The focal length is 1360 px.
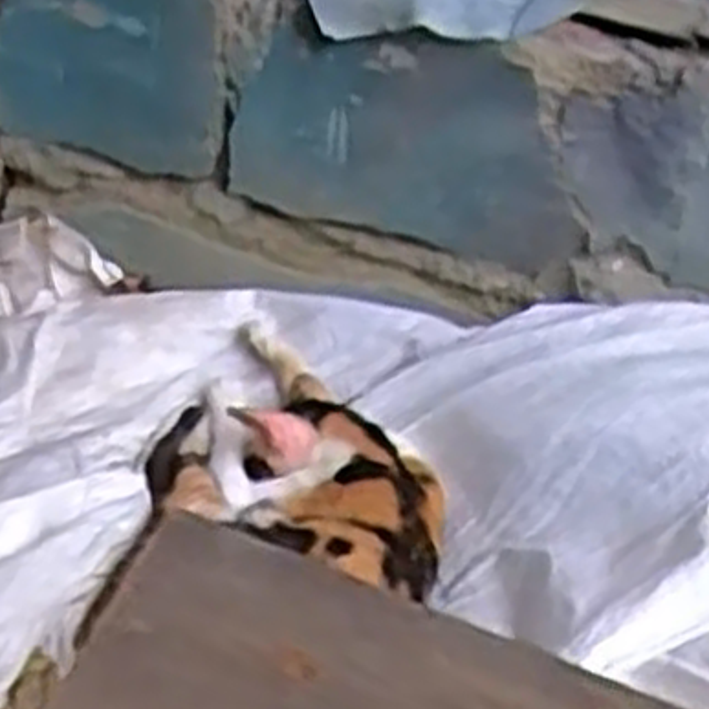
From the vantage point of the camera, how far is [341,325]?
45.81 inches

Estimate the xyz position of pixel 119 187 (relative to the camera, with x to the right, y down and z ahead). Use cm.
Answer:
(-21.0, -14.9, 120.8)

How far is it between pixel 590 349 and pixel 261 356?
0.29m

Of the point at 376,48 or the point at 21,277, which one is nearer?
the point at 376,48

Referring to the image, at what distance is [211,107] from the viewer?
1.13 meters

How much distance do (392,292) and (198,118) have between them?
22.1cm

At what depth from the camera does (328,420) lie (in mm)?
1066

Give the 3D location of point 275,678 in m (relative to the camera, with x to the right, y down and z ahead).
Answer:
(-0.014, 0.057, 0.243)

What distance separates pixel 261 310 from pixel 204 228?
0.09 m

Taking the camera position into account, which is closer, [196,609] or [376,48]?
[196,609]

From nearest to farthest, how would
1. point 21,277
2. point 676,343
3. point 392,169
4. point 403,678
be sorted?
point 403,678 → point 676,343 → point 392,169 → point 21,277

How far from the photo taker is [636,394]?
97.0cm

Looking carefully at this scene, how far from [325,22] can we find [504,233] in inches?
8.67

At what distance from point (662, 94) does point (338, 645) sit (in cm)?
82.1

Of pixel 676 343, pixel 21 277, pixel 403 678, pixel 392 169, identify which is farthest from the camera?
pixel 21 277

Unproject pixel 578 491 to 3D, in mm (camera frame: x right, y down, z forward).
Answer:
(156, 95, 960)

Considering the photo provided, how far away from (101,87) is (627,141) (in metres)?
0.45

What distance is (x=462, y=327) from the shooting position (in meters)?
1.12

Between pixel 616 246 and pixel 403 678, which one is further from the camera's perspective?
pixel 616 246

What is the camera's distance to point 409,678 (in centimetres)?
24.6

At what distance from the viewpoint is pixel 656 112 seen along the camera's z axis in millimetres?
1007

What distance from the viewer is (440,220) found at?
1.11 meters

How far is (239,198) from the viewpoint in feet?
3.86
